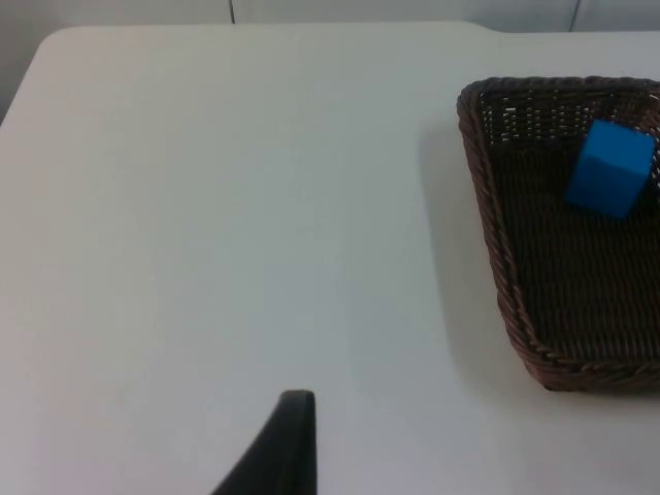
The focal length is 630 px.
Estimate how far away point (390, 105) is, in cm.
64.1
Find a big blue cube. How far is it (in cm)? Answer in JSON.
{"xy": [609, 170], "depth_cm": 48.9}
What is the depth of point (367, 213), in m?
0.544
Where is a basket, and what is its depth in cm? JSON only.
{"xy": [485, 205], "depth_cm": 45.5}
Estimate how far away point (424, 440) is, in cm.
41.3
